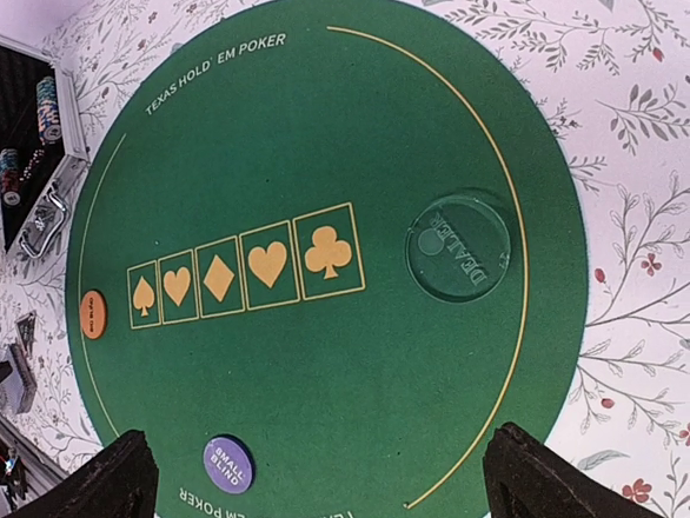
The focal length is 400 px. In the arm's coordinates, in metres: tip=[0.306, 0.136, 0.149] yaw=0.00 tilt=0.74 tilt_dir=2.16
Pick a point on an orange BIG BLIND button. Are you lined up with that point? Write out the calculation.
Orange BIG BLIND button: pixel (94, 305)
Spot straight below the gripper: (430, 374)
Gap right in the picture ~ -0.320 m
Gap up in the picture ~ 0.045 m
Picture right, in the arm's axes = (cos(yaw), sin(yaw)) = (cos(0.00), sin(0.00)) = (1.000, 0.000)
Picture up, in the arm's axes = (-sin(yaw), cos(yaw)) = (0.000, 1.000)
Move = gap right * picture right + gap up * picture up = -0.320 * (1.000, 0.000) + 0.045 * (0.000, 1.000) = (-0.320, 0.045) m
New position = tip + move = (0.306, 0.136) + (-0.320, 0.045) = (-0.014, 0.181) m
Distance to move = sqrt((-0.320)**2 + 0.045**2) = 0.323 m
Lined up (within 0.02 m)? 0.323 >= 0.02, so no
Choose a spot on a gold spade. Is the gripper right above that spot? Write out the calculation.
Gold spade: pixel (144, 296)
Spot straight below the gripper: (430, 374)
Gap right in the picture ~ -0.240 m
Gap up in the picture ~ 0.053 m
Picture right, in the arm's axes = (cos(yaw), sin(yaw)) = (cos(0.00), sin(0.00)) = (1.000, 0.000)
Picture up, in the arm's axes = (-sin(yaw), cos(yaw)) = (0.000, 1.000)
Move = gap right * picture right + gap up * picture up = -0.240 * (1.000, 0.000) + 0.053 * (0.000, 1.000) = (-0.240, 0.053) m
New position = tip + move = (0.306, 0.136) + (-0.240, 0.053) = (0.066, 0.189) m
Distance to move = sqrt((-0.240)**2 + 0.053**2) = 0.246 m
Lined up (within 0.02 m)? 0.246 >= 0.02, so no
